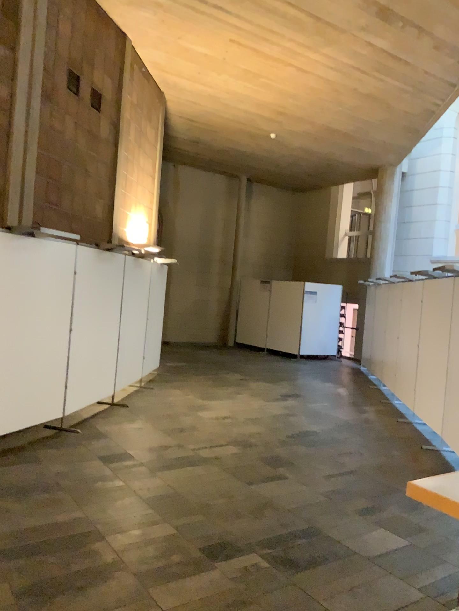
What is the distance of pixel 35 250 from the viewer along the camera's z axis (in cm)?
480

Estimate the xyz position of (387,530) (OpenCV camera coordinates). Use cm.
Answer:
(108, 158, 347)

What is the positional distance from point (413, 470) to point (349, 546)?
1.71 metres

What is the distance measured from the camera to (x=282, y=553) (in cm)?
308

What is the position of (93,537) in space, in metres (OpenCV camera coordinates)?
(-0.82, 1.44, 3.07)

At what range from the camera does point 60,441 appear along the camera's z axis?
15.3 ft

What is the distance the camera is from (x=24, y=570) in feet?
8.82

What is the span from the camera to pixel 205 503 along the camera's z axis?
365 cm

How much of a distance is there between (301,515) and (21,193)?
3.78m

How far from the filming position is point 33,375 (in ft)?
15.7

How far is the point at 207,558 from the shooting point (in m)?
2.96

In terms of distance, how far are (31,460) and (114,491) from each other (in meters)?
0.91

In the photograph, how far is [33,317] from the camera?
15.7ft

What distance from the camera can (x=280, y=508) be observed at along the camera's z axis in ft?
12.1

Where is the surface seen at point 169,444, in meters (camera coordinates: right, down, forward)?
(-0.56, 1.39, 4.85)
